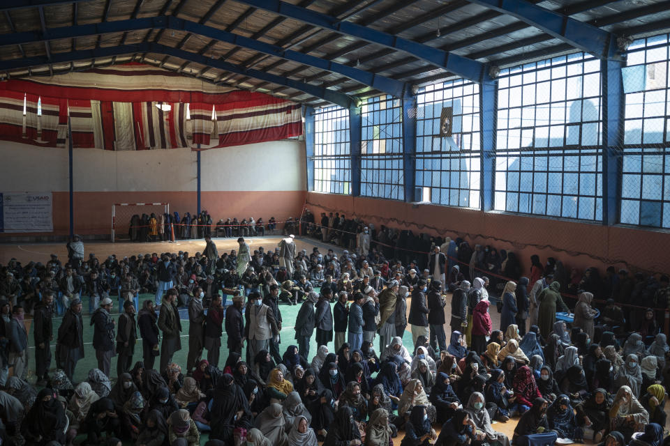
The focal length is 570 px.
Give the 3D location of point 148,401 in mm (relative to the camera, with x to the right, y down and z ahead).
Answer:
(-2517, 2414, 7699)

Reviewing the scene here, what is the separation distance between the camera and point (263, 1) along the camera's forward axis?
16.3 metres

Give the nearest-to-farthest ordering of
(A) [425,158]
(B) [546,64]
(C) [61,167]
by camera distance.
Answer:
(B) [546,64] → (A) [425,158] → (C) [61,167]

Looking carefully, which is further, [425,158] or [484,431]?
[425,158]

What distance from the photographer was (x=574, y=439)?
26.6ft

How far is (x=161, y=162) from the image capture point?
30.0 metres

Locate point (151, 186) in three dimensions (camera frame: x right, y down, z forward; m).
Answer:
(-9.58, -1.92, 29.84)

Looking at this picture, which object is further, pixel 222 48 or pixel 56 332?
pixel 222 48

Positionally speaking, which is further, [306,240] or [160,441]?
[306,240]

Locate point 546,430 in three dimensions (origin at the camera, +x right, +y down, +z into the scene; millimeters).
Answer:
(2916, 2858, 7859)

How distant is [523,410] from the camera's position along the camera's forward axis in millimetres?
8828

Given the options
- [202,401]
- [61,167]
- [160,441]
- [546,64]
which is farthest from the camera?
[61,167]

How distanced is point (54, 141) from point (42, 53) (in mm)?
4938

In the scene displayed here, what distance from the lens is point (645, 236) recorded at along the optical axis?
13.6 m

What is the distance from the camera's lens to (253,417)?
327 inches

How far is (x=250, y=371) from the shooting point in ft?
28.7

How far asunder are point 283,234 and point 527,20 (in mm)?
21206

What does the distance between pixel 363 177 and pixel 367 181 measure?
0.42 metres

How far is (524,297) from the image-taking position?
39.9ft

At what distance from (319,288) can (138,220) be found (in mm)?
14256

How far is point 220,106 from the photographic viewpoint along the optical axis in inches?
1139

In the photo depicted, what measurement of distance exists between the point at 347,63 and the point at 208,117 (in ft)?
31.4

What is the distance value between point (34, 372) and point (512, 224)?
1339 centimetres
